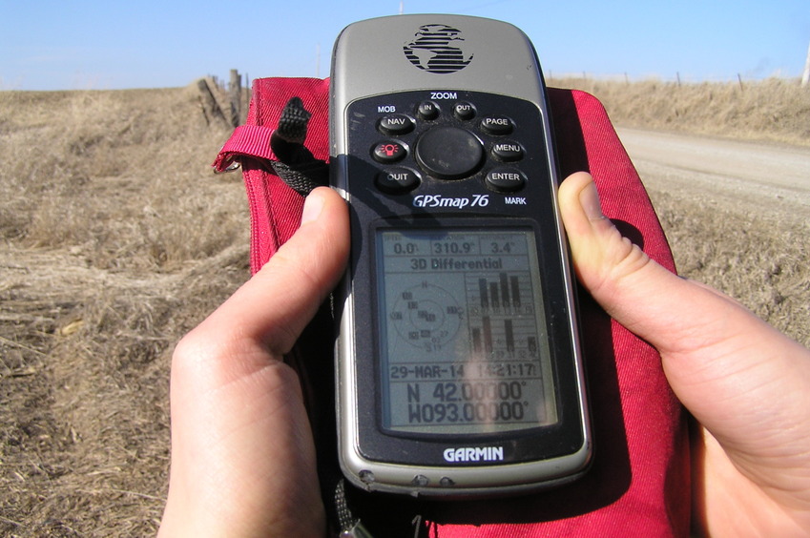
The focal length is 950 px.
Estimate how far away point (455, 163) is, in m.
0.30
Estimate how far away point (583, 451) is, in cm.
26.9
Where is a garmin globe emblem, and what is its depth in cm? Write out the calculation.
Pixel: (438, 50)
Edge pixels: (403, 47), (471, 55)
Size in pixels = √((471 - 403)² + (55 - 47)²) = 68 px
True size ≈ 2.3 cm
Depth = focal length · true size / size in pixels = 950 · 2.3 / 68 = 32.1 cm
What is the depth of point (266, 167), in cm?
31.5
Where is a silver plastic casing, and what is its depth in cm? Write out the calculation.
Pixel: (387, 75)
Edge pixels: (422, 14), (456, 495)
Size in pixels = √((456 - 422)² + (495 - 14)²) = 482 px
True size ≈ 15.5 cm
Depth = focal length · true size / size in pixels = 950 · 15.5 / 482 = 30.5 cm
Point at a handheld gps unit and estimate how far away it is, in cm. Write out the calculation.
Pixel: (452, 266)
Edge pixels: (429, 14), (475, 495)
Size in pixels = √((475 - 429)² + (495 - 14)²) = 483 px
True size ≈ 14.7 cm
Depth = focal length · true size / size in pixels = 950 · 14.7 / 483 = 28.9 cm
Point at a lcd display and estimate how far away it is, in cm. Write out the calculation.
Pixel: (463, 331)
Edge pixels: (444, 230), (482, 432)
Size in pixels = √((482 - 444)² + (432 - 230)²) = 206 px
True size ≈ 6.1 cm
Depth = focal length · true size / size in pixels = 950 · 6.1 / 206 = 28.1 cm
